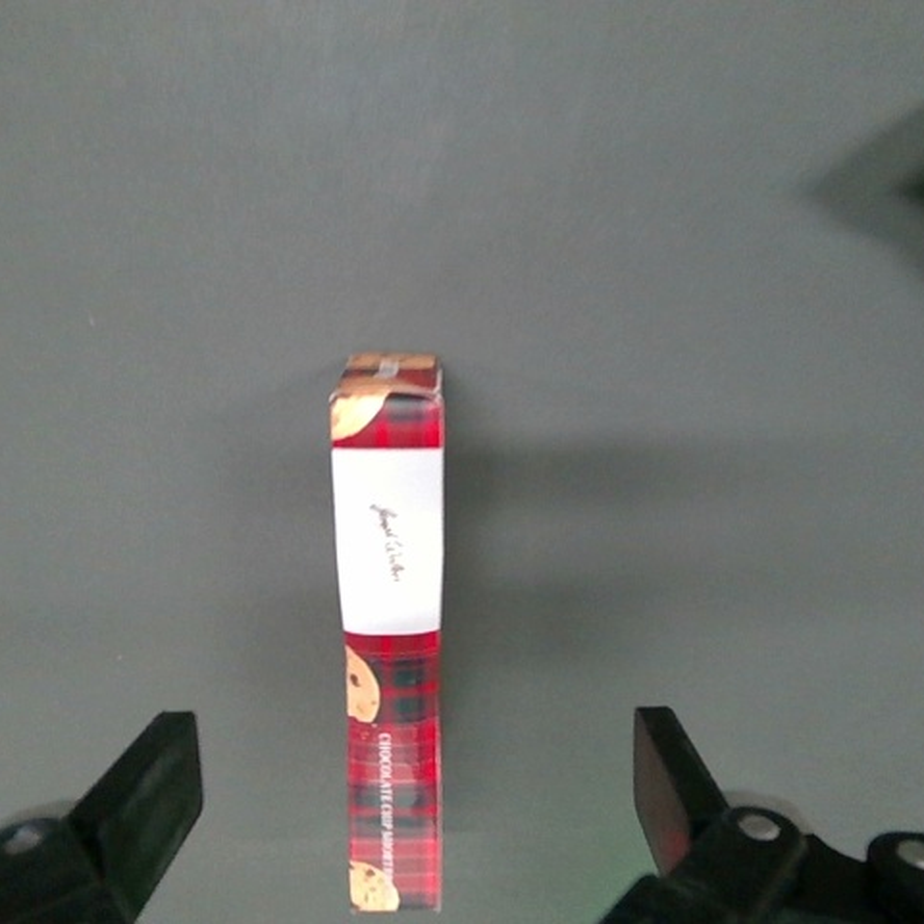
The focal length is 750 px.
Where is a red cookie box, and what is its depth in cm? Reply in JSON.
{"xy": [389, 626], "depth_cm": 29.2}
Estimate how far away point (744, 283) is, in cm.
33.4
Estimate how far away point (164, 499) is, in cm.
35.7
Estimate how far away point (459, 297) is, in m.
0.333
